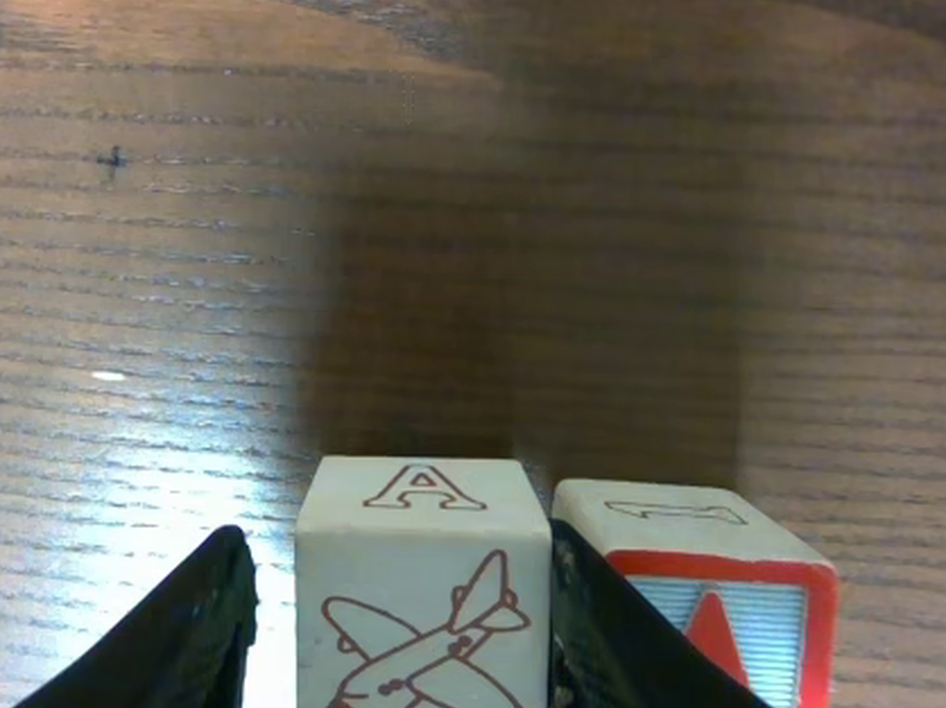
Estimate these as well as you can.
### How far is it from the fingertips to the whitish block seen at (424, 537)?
0.6in

